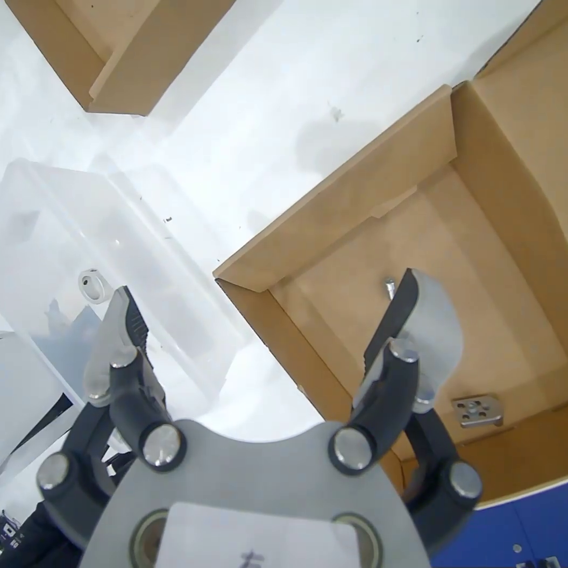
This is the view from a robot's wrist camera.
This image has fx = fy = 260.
How wide is the square metal plate @ column 477, row 412 from the gripper's point of view? Answer: Around 28 mm, I'd say.
distance camera the small bolt @ column 388, row 285 Answer: Looks like 243 mm.
